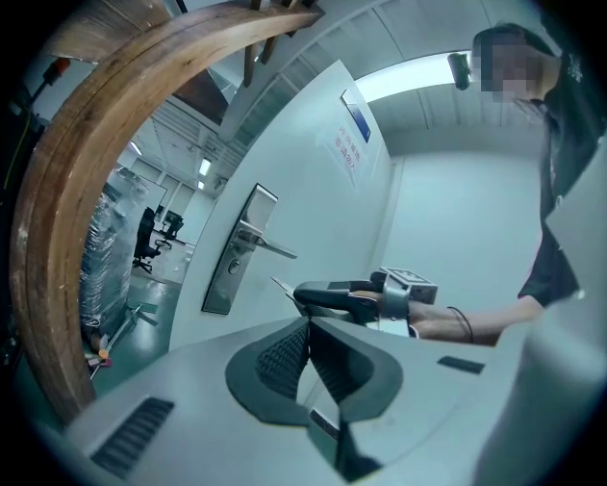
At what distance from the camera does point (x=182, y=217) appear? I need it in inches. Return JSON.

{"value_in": 152.0}

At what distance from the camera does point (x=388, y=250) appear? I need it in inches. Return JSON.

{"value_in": 33.4}

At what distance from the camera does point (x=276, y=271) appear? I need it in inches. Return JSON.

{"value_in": 16.6}

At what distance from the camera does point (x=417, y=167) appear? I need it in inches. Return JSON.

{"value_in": 34.7}

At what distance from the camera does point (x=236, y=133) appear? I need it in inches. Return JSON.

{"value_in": 72.0}

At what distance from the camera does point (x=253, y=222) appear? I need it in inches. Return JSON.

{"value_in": 13.7}

